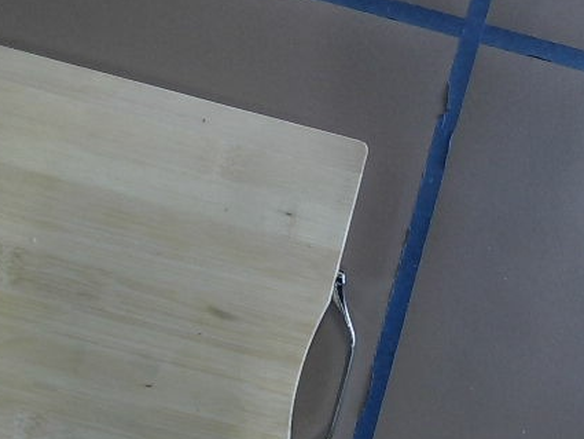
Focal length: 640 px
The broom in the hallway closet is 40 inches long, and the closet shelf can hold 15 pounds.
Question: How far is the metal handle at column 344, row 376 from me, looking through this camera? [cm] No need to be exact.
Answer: I'd estimate 32 cm.

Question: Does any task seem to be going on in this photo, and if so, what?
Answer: No task is clearly under way, as the photo just shows items resting on a flat surface marked with tape.

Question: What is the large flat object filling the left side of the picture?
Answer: It looks like a wooden cutting board with a rounded corner.

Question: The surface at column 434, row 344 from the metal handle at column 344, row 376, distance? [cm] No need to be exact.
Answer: About 5 cm, straight-line.

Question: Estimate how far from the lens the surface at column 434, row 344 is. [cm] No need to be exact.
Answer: That's 32 cm.

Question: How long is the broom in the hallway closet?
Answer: The broom is 40 inches long.

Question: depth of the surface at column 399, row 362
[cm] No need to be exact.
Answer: About 32 cm from the camera.

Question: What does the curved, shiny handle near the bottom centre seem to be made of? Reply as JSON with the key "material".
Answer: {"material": "metal"}

